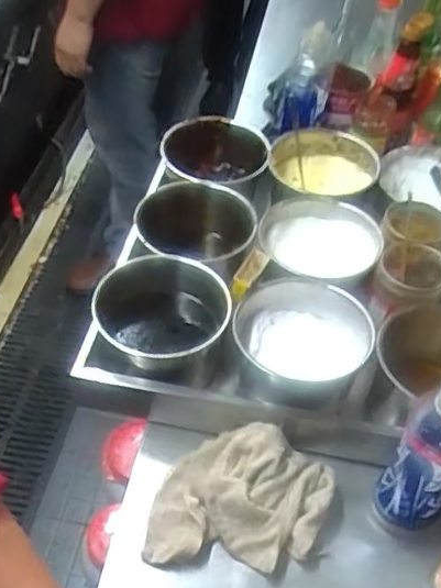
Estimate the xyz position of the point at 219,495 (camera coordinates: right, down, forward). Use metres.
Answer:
(-0.001, 0.213, 0.700)

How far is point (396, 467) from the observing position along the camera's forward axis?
664 millimetres

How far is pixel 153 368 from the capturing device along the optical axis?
78.8 centimetres

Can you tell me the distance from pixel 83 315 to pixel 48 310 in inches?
4.28

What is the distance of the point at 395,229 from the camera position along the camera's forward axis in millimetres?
905

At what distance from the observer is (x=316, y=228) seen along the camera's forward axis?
939 millimetres

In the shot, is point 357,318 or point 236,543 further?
point 357,318

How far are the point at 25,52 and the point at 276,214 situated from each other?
1224 mm

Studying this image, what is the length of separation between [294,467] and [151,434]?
180mm

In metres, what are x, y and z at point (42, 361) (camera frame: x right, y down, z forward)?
(-0.506, 0.191, 1.883)

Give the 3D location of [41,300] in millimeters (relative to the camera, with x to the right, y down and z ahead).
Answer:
(-552, 21, 2056)

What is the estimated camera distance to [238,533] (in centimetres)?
68.9

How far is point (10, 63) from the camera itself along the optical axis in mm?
1853

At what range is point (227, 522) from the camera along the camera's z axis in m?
0.695

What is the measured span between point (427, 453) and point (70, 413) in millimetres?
1338

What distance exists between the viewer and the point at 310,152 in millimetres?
1079

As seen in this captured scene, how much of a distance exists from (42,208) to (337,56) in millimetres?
1350

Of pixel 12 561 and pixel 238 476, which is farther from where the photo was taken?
pixel 238 476

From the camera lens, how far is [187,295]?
0.860m

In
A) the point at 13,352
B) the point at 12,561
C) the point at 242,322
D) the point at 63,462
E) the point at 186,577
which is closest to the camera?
the point at 12,561

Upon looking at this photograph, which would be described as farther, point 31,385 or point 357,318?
point 31,385

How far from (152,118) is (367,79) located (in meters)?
0.737

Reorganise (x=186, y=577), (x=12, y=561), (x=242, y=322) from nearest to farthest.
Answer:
(x=12, y=561) → (x=186, y=577) → (x=242, y=322)
